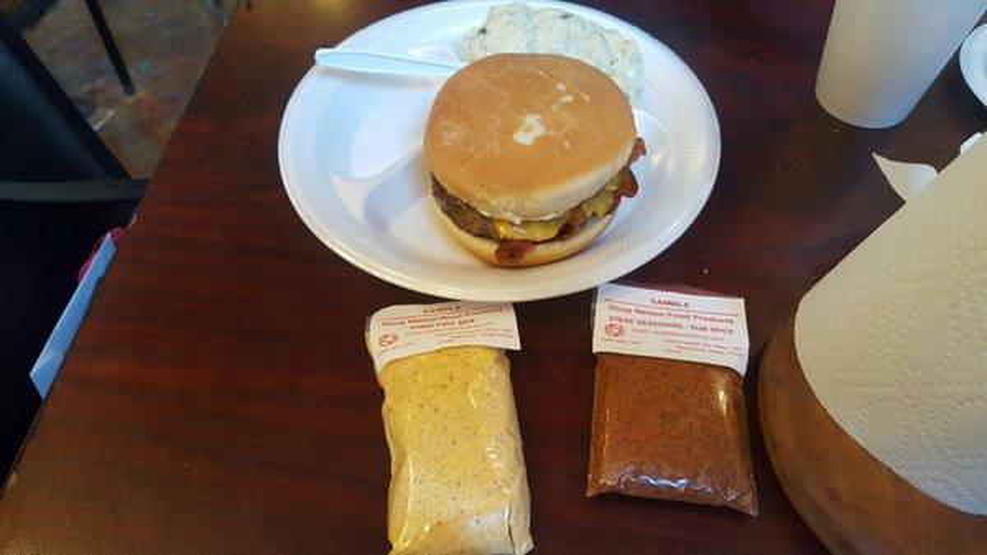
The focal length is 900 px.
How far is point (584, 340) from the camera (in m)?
0.472
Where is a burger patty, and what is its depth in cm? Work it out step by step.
Pixel: (538, 229)
Edges: (459, 228), (635, 193)
Size in the image = sqrt((635 - 459)**2 + (228 - 193)**2) = 179 px
Actual size ~ 9.8 cm
Depth = focal length * actual size / size in the image = 900 * 9.8 / 179 = 49.3 cm
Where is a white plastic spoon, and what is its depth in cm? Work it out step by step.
Pixel: (384, 63)
Edges: (316, 56), (461, 68)
Size in the image = sqrt((461 - 316)**2 + (68 - 56)**2) = 145 px
Actual size ~ 9.2 cm
Depth = focal length * actual size / size in the image = 900 * 9.2 / 145 = 57.1 cm
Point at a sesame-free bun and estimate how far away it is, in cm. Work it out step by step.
Pixel: (528, 134)
Edges: (425, 144), (632, 124)
Size in the image = sqrt((632 - 425)**2 + (144 - 124)**2) = 208 px
Actual size ~ 11.2 cm
Depth = focal length * actual size / size in the image = 900 * 11.2 / 208 = 48.5 cm
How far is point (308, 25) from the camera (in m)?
0.628
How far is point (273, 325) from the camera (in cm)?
47.5
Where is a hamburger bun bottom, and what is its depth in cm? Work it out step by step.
Pixel: (533, 254)
Edges: (443, 226), (591, 242)
Size in the image = sqrt((591 - 443)**2 + (242 - 226)**2) = 149 px
Actual size ~ 8.2 cm
Depth = focal length * actual size / size in the image = 900 * 8.2 / 149 = 49.5 cm
